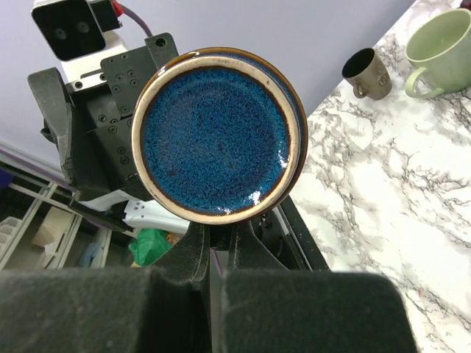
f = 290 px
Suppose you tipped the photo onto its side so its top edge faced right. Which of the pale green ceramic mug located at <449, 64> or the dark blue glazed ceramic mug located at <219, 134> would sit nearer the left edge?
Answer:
The dark blue glazed ceramic mug.
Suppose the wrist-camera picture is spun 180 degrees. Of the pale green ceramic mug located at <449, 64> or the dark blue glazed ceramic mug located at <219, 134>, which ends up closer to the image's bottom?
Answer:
The pale green ceramic mug.
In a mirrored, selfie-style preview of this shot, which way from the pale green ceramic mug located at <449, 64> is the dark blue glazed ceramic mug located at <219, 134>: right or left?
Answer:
Right.
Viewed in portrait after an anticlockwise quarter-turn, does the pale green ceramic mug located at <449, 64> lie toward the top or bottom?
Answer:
Top.
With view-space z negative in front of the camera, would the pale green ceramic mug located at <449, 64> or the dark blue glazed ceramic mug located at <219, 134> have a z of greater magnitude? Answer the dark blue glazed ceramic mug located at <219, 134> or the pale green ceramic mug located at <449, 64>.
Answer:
The pale green ceramic mug.
